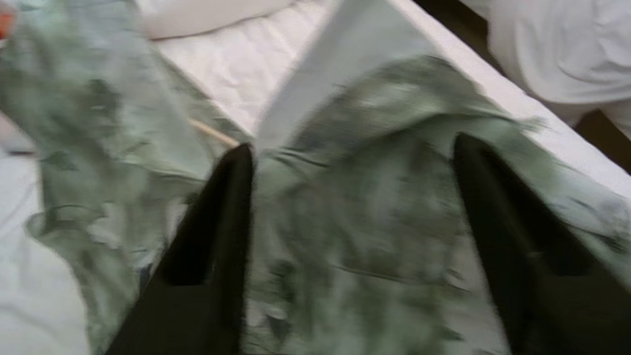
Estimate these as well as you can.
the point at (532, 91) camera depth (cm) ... 108.3
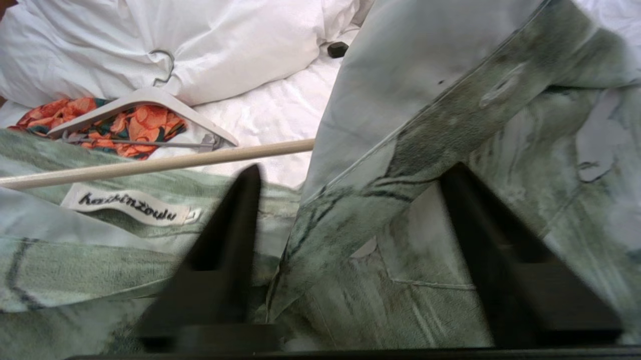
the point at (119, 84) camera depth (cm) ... 75.5
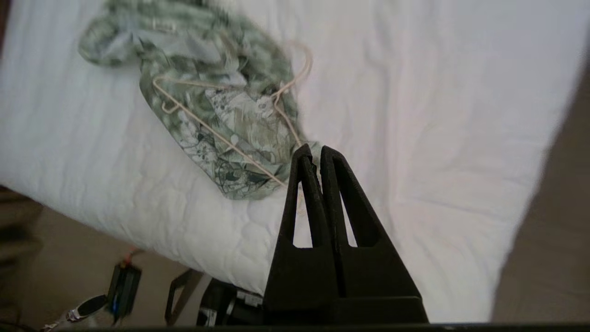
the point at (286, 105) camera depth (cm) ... 52.0
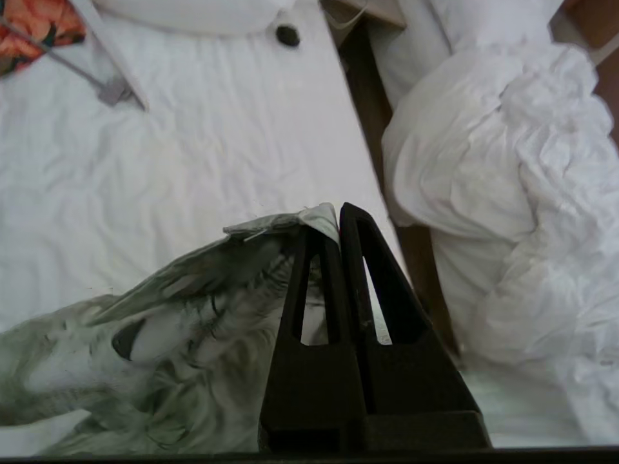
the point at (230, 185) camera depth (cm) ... 72.5
